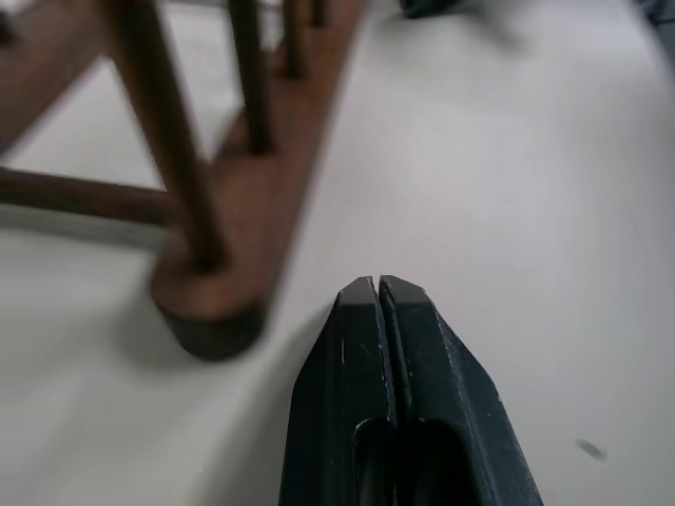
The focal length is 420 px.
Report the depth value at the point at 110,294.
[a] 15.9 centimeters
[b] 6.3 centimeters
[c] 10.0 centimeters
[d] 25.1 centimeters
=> c
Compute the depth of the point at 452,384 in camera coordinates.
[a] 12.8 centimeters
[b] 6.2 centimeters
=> b
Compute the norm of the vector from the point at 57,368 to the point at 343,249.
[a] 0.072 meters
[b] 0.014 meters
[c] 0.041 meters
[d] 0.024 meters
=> a
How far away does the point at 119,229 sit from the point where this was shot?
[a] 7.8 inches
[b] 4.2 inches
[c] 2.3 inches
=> b
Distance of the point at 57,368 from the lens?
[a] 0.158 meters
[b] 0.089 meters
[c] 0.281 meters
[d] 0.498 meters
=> b
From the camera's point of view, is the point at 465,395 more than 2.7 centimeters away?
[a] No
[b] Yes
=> b
